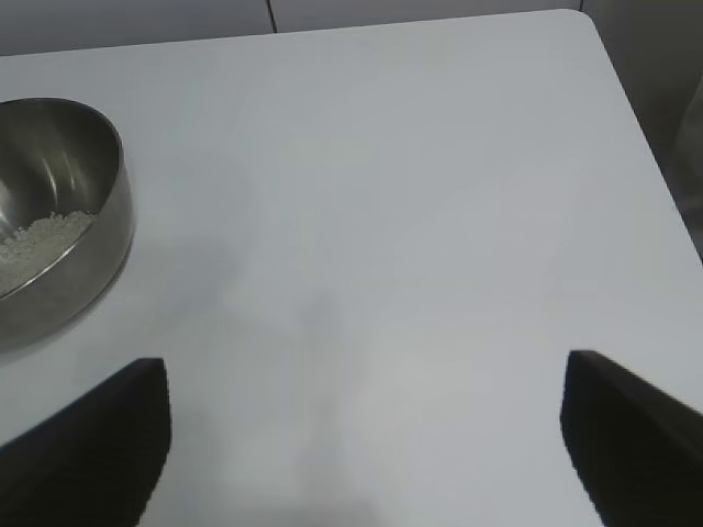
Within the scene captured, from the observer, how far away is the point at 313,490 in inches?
11.55

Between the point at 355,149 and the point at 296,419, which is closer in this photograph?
the point at 296,419

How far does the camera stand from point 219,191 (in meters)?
0.443

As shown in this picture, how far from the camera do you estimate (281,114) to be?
50.5cm

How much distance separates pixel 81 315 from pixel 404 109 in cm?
30.9

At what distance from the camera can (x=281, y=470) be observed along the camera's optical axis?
30.0 cm

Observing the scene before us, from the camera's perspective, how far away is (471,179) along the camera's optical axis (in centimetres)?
44.1

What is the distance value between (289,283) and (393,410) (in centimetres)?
11.3

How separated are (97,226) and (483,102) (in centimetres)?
33.7

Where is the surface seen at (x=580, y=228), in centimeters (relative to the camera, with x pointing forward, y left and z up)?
(40.2, -16.0, 1.6)

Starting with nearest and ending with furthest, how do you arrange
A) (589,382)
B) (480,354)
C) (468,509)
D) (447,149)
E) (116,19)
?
(589,382)
(468,509)
(480,354)
(447,149)
(116,19)

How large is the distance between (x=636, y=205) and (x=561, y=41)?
0.229 m

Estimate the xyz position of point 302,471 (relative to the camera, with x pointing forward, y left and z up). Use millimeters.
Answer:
(300, 28, -117)

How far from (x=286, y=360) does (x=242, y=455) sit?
6.0 cm

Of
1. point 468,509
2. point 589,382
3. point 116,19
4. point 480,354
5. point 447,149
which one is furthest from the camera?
point 116,19

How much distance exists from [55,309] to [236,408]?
0.407ft

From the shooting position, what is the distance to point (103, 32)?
0.630 metres

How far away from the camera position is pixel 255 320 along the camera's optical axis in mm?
363

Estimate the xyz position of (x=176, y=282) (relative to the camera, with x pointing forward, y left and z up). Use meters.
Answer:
(0.385, 0.122, -0.021)

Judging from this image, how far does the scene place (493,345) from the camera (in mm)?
345

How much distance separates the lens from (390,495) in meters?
0.290

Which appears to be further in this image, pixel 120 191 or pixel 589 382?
pixel 120 191

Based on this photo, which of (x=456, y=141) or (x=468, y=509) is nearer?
(x=468, y=509)
